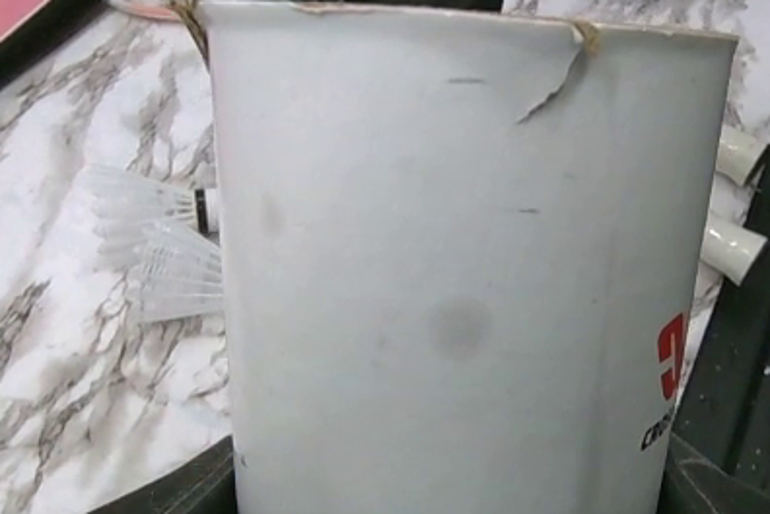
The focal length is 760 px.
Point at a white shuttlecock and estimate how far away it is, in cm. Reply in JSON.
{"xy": [177, 277], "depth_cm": 42.0}
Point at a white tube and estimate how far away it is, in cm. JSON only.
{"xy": [463, 195], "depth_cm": 7.2}
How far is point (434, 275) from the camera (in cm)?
7.5
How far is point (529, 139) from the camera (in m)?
0.071
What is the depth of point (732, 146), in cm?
46.6
